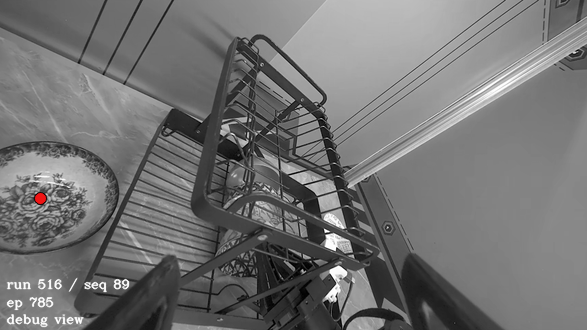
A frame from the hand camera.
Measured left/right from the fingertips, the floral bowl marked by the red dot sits 29.2 cm to the left.
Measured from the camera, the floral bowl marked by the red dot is 26.9 cm away.
